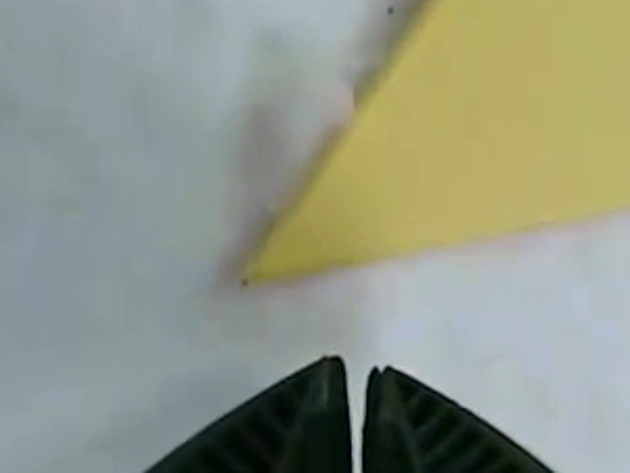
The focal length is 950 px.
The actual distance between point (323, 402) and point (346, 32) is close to 6 cm.
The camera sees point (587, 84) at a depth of 14 cm.
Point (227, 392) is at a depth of 15 cm.
